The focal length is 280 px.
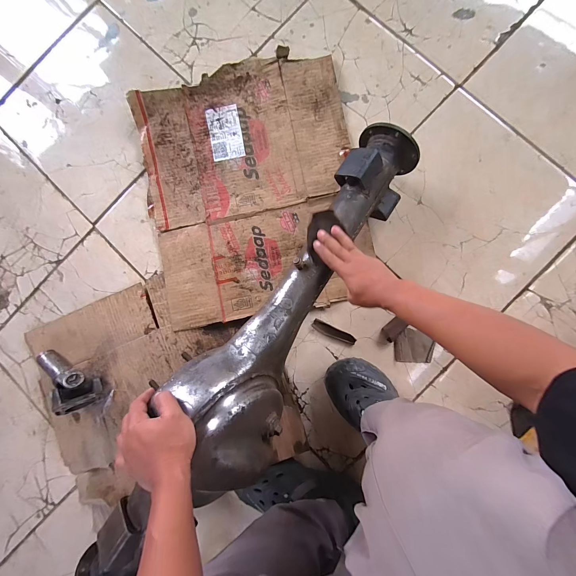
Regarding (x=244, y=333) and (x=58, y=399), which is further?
(x=58, y=399)

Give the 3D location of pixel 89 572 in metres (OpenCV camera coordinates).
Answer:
(-0.305, 0.437, 0.431)

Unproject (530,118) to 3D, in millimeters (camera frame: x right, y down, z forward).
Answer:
(530, -372, 614)

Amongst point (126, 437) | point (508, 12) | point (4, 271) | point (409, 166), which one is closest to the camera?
point (126, 437)

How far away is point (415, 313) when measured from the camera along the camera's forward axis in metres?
0.387

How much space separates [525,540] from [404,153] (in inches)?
22.01

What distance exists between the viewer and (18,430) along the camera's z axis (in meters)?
0.675

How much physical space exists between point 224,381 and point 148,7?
2.962 feet

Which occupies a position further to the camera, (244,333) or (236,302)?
(236,302)

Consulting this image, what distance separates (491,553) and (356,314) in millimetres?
505

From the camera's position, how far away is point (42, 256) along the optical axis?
696 millimetres

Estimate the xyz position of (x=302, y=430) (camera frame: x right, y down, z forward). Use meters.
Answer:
(0.032, 0.303, 0.597)

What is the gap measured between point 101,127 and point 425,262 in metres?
0.832

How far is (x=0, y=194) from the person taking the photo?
0.715 meters

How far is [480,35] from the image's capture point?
0.625 m

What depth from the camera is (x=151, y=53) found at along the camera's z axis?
2.242ft

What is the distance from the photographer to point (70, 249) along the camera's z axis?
69.0cm

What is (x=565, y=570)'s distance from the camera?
4.90 inches

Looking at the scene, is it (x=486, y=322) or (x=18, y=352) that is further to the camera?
(x=18, y=352)

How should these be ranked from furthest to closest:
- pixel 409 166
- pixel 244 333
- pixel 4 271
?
pixel 4 271
pixel 409 166
pixel 244 333

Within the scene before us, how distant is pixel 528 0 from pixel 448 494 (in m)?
0.989

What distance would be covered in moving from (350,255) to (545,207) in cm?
48.0

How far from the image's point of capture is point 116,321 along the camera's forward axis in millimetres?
656
